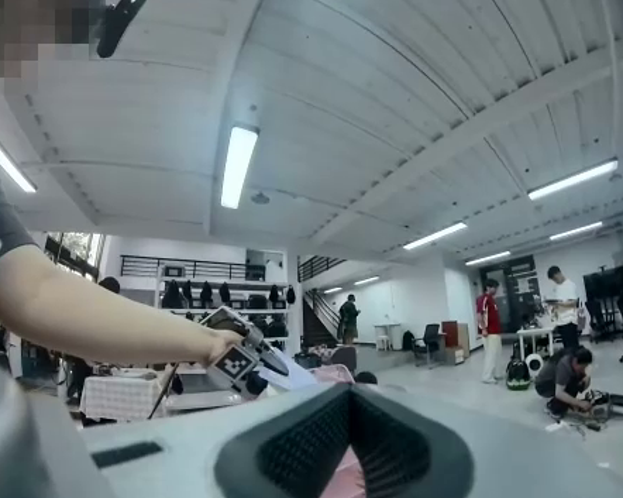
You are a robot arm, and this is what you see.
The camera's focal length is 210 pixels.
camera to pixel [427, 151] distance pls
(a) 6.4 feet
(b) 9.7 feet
(a)
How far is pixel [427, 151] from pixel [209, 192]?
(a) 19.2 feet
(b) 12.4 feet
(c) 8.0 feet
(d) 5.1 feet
(c)
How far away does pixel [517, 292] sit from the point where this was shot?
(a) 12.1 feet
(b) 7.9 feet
(a)
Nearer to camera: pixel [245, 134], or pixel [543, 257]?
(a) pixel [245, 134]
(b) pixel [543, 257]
(a)
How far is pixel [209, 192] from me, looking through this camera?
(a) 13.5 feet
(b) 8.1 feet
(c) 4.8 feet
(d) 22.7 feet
(b)
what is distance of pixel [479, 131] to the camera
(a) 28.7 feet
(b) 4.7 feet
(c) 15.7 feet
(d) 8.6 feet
(b)
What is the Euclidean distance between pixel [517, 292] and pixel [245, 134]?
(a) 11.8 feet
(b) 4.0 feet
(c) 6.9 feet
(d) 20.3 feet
(d)
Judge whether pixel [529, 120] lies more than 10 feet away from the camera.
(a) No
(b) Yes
(a)
